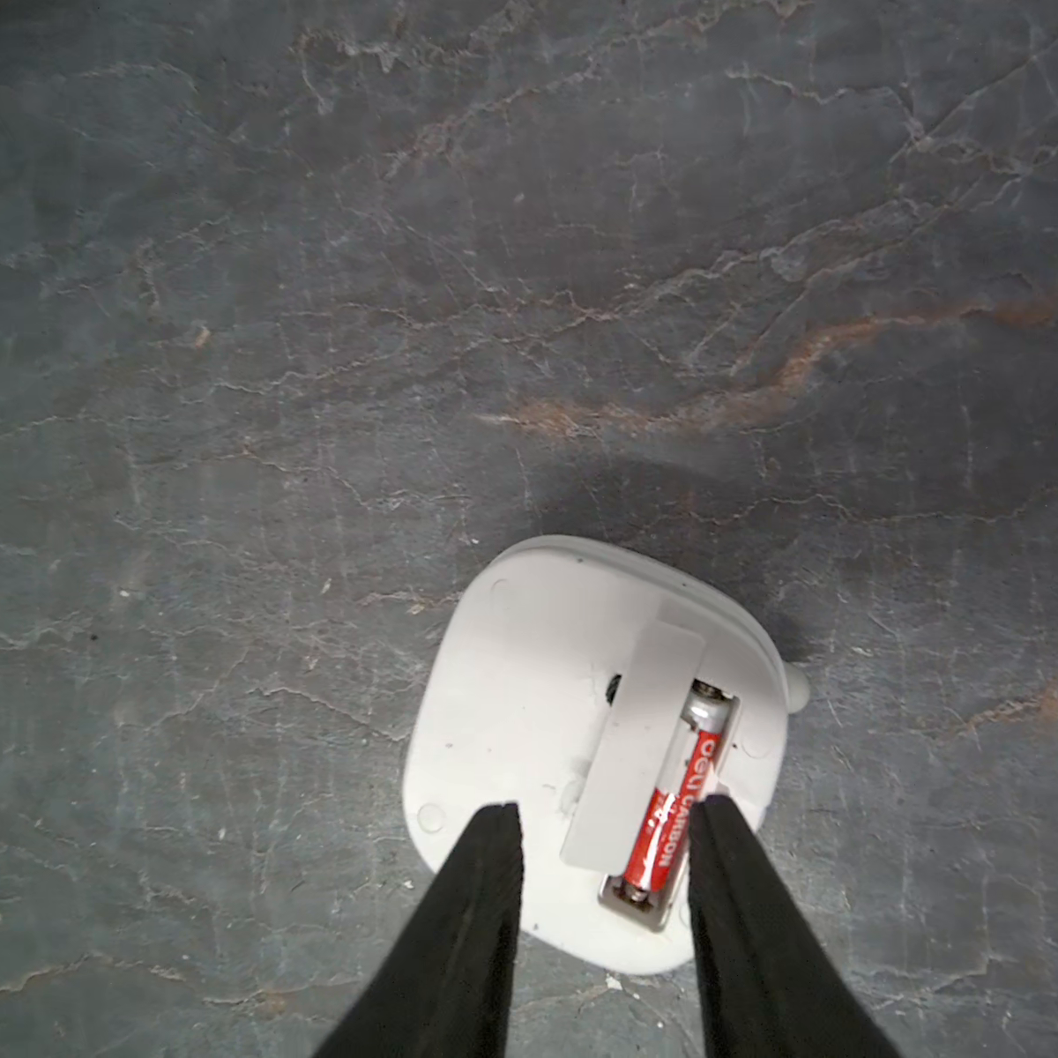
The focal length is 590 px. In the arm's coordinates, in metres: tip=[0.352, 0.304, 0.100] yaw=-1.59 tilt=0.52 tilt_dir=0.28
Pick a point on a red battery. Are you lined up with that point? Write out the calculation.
Red battery: at (683, 777)
Spot straight below the gripper: (638, 749)
Gap right in the image ~ 0.010 m
Gap up in the image ~ -0.007 m
Image right, in the arm's axes = (cos(yaw), sin(yaw)) = (cos(-1.59), sin(-1.59)) = (-0.019, -1.000)
Image up, in the arm's axes = (-sin(yaw), cos(yaw)) = (1.000, -0.019)
Move = gap right * image right + gap up * image up = 0.010 * (-0.019, -1.000) + (-0.007) * (1.000, -0.019) = (-0.007, -0.010) m
New position = tip + move = (0.352, 0.304) + (-0.007, -0.010) = (0.345, 0.294) m
Length of the move = sqrt((-0.007)**2 + (-0.010)**2) = 0.012 m
Lined up (within 0.02 m)? 0.012 < 0.02, so yes
